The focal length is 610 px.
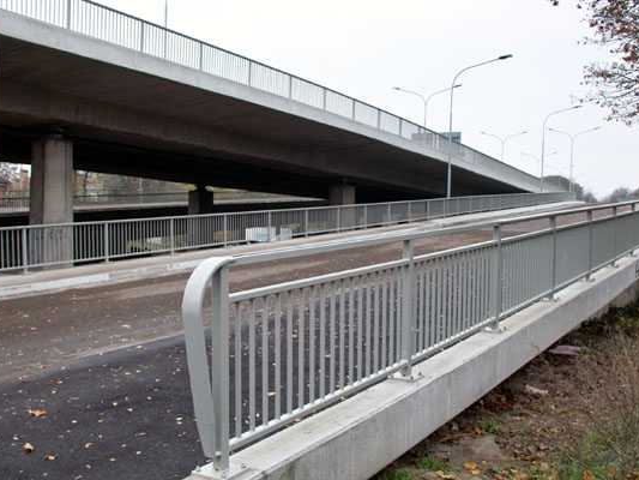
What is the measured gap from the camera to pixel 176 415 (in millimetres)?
4899

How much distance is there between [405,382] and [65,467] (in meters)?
2.46

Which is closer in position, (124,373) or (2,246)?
(124,373)

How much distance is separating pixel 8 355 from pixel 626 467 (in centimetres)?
645

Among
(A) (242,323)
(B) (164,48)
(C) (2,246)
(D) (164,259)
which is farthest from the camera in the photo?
(B) (164,48)

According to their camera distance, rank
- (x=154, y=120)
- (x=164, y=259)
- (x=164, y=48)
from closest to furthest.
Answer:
(x=164, y=259), (x=164, y=48), (x=154, y=120)

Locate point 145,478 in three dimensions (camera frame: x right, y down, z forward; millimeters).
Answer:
(-1094, 1497, 3818)

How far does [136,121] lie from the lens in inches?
884

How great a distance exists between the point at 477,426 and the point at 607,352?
13.2 feet

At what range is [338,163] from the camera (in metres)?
35.4

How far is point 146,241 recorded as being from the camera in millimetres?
17089

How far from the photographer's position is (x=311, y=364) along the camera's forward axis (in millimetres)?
3603

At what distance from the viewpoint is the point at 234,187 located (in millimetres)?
46822

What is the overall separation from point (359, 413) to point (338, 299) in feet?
2.51

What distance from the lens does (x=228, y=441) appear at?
121 inches

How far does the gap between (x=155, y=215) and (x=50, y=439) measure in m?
44.5

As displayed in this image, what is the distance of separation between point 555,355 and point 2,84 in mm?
17110

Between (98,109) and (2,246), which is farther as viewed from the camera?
(98,109)

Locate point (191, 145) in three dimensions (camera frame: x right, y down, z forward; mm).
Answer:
(-5422, -3977, 25687)

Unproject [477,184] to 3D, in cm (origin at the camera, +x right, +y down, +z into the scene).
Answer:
(1336, -471, 5197)

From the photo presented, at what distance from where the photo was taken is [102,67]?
695 inches

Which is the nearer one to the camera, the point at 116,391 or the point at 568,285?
the point at 116,391

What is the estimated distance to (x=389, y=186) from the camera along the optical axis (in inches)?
1762
